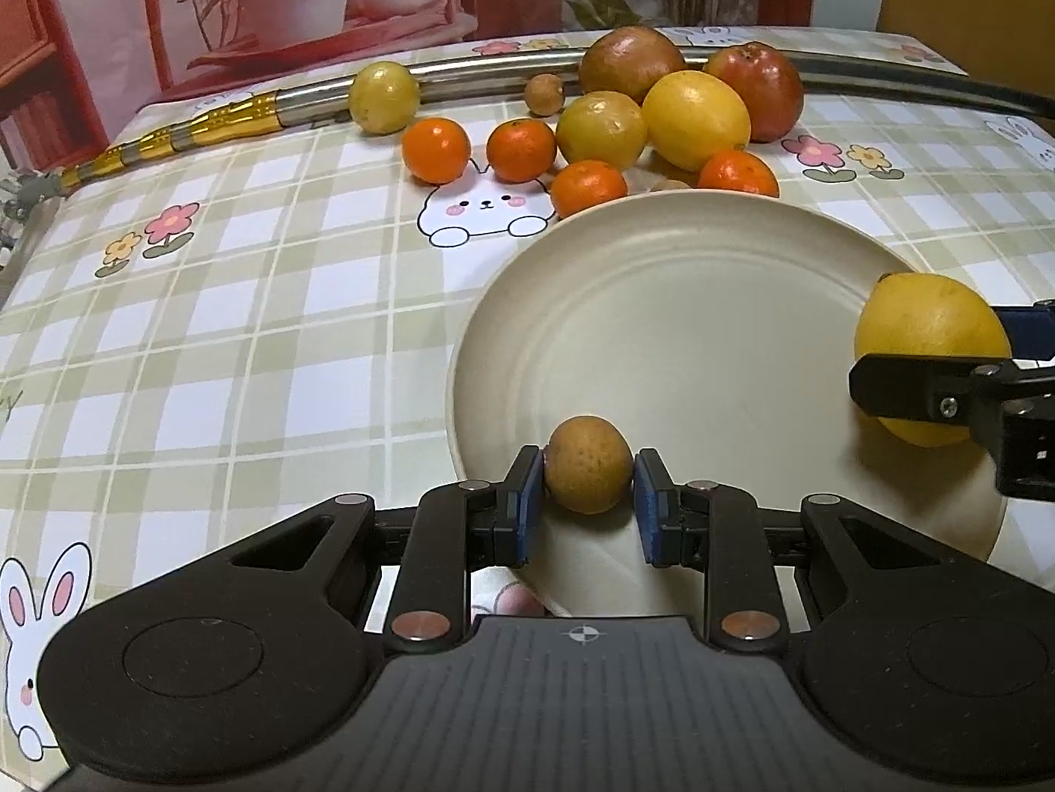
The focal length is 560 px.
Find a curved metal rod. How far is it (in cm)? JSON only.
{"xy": [477, 73], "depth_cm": 33.2}
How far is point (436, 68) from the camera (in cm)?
32.8
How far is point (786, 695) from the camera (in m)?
0.047
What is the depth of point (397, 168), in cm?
28.8
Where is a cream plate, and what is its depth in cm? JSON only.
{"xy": [672, 301], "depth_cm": 21.2}
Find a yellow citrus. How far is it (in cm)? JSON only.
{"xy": [695, 119], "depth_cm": 25.3}
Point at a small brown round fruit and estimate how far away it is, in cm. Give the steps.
Position in the image: (589, 462)
Edges: (588, 415), (588, 515)
Size in the image = 515 − 415 = 100 px
Actual size ≈ 2.6 cm
Distance = focal length × actual size / size in the image = 560 × 2.6 / 100 = 14.6 cm
